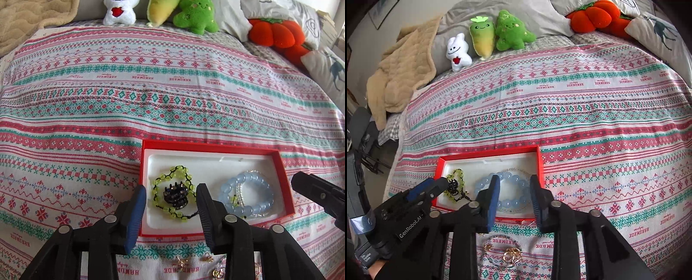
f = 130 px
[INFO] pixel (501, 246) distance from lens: 16.9 cm
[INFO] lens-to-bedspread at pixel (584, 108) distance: 24.5 cm
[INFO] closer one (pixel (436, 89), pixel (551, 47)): Pixel (551, 47)
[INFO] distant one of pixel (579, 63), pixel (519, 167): Pixel (579, 63)
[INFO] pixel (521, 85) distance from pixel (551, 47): 19.4 cm
